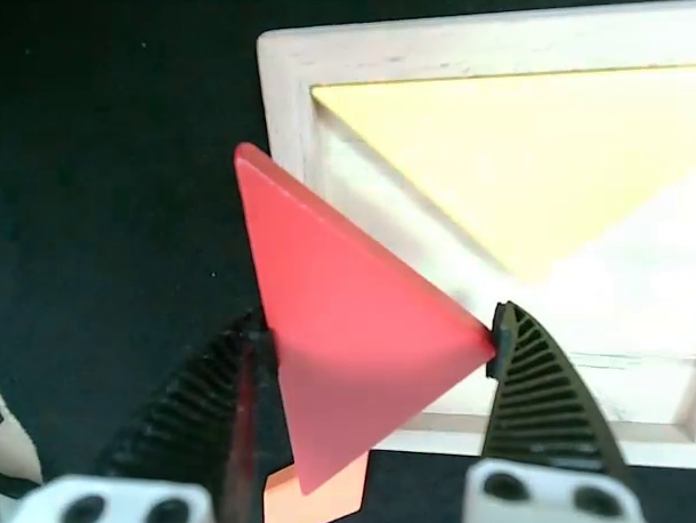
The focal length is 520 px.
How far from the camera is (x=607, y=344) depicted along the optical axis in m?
0.15

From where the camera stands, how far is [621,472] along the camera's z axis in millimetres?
79

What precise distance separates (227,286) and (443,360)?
6.5 centimetres

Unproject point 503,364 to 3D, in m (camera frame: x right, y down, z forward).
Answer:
(0.031, 0.020, 0.104)

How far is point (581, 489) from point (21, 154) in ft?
0.46

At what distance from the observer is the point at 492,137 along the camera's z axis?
0.12m

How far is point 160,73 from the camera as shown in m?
0.12

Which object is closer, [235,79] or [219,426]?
[219,426]

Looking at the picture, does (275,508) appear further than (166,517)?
Yes

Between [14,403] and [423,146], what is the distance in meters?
0.17

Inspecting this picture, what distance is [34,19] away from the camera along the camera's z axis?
11.2cm

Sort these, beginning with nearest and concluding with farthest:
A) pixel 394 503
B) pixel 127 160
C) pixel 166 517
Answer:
pixel 166 517
pixel 127 160
pixel 394 503

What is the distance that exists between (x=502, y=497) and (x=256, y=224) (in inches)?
2.62

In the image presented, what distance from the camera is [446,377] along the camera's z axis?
4.73 inches

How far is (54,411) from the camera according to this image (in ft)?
0.60

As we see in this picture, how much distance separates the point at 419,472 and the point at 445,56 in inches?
5.46

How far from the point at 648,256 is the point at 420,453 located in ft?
0.31

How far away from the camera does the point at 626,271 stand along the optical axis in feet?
0.44

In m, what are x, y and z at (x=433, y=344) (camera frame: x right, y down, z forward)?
(0.019, 0.018, 0.116)

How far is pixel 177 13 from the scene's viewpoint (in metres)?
0.11

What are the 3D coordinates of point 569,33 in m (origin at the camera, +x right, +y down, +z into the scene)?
(0.044, -0.046, 0.104)

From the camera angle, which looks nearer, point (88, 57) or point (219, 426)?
point (219, 426)

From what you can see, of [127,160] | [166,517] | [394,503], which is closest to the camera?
[166,517]
